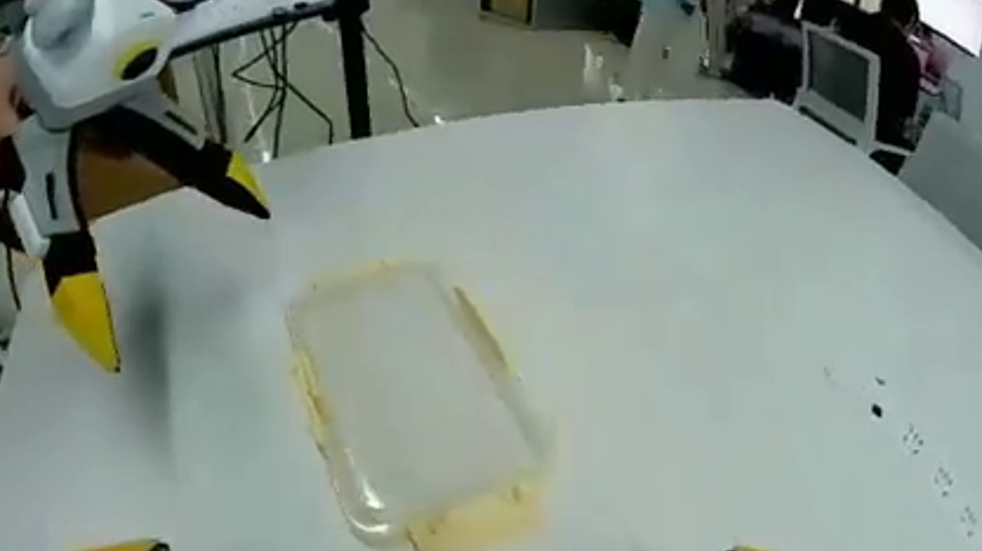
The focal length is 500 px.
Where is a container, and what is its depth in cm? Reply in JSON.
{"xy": [410, 406], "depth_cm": 26.6}
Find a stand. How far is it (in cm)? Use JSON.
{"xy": [352, 29], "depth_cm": 67.7}
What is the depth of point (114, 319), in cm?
31.6
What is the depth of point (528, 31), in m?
3.76
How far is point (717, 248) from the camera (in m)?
0.37
